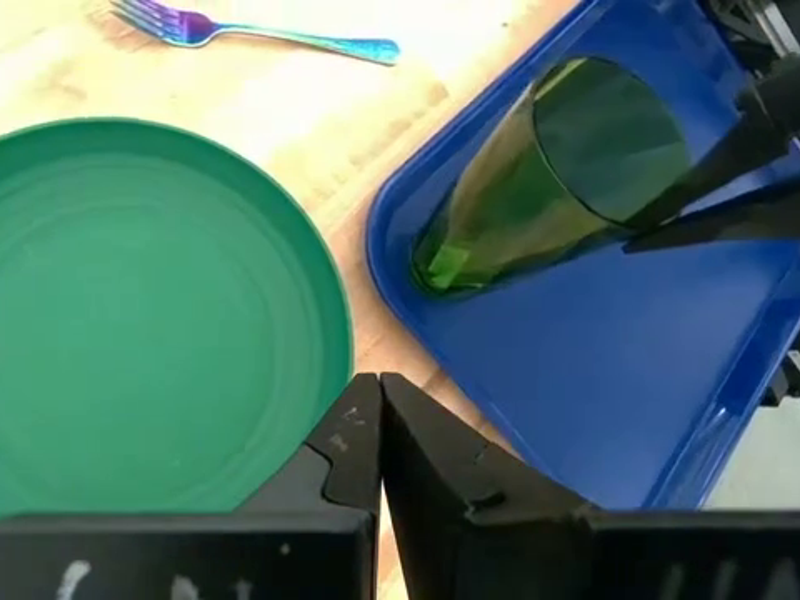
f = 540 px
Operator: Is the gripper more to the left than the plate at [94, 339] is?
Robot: No.
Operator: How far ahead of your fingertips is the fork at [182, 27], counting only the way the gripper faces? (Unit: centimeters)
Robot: Roughly 29.2 cm.
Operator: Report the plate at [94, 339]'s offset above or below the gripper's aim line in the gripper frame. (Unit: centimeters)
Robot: Move 6.8 cm down.
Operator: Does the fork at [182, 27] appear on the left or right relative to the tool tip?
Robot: Easy: left.
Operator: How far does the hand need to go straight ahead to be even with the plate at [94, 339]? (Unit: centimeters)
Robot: 18.4 cm more.
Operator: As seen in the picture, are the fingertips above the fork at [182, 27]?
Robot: No.
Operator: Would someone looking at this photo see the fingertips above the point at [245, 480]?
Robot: Yes.
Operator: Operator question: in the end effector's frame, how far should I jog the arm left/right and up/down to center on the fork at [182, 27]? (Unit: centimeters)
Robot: Move the gripper 10.7 cm left and 10.6 cm up.
